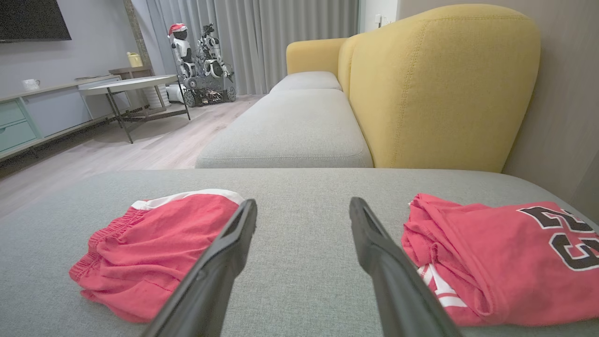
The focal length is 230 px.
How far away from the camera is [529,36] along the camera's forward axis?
1.412ft

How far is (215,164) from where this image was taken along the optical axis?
2.280ft

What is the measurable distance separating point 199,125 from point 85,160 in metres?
0.96

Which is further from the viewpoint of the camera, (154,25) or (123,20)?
(154,25)

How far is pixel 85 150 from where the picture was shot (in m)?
1.87

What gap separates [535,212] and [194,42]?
4.21 meters

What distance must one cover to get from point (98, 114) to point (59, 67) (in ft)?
1.81

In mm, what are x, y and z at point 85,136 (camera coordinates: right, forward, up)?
(-2152, 2243, 506)

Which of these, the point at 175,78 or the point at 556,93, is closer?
the point at 556,93

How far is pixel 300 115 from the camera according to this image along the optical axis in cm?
92.2

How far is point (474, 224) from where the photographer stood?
0.27m

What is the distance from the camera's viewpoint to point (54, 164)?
65.59 inches

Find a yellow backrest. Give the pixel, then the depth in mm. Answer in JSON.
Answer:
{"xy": [440, 89], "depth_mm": 488}

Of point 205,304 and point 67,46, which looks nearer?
point 205,304

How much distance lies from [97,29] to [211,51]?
1.25 meters

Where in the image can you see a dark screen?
(32, 19)

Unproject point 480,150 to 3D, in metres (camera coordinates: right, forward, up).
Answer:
(0.432, 0.542, 0.087)

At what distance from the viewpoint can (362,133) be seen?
882mm

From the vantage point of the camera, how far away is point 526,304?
0.19 m
